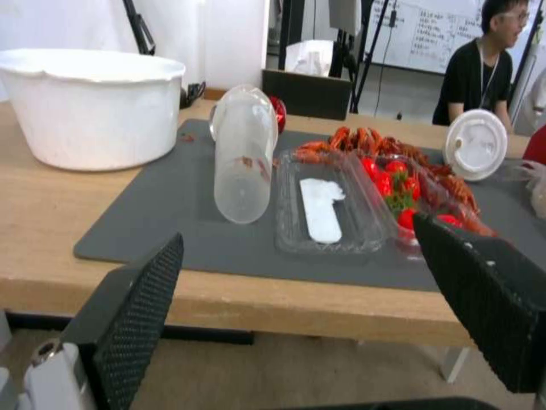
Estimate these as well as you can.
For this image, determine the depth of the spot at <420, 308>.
About 22.6cm
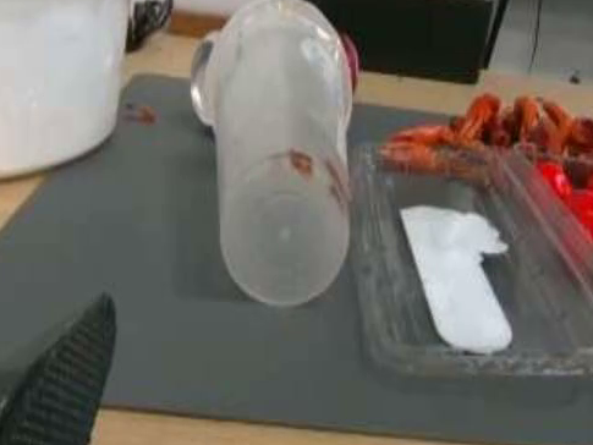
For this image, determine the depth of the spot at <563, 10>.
About 276.0cm
